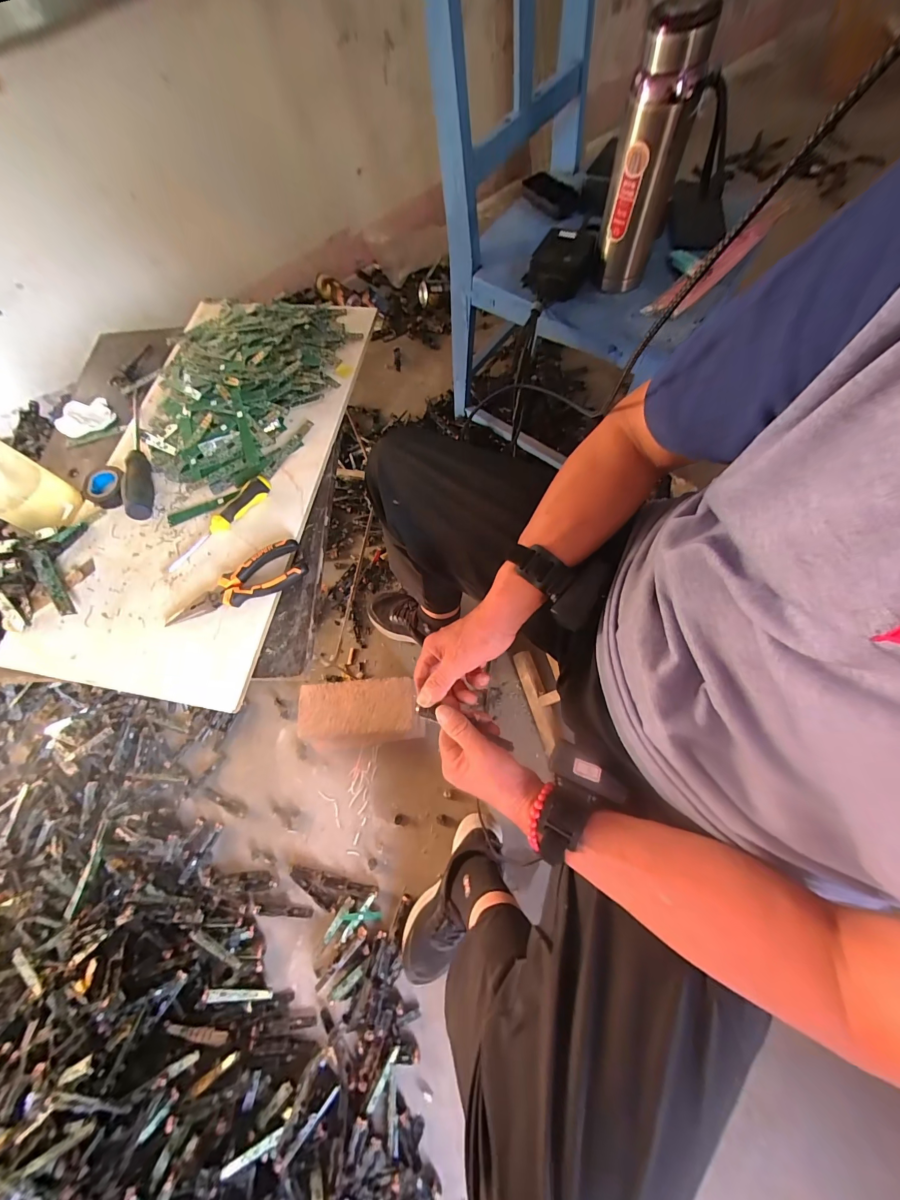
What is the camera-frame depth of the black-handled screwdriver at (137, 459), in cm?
49.7
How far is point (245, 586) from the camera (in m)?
0.407
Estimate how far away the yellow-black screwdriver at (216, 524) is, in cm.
44.9
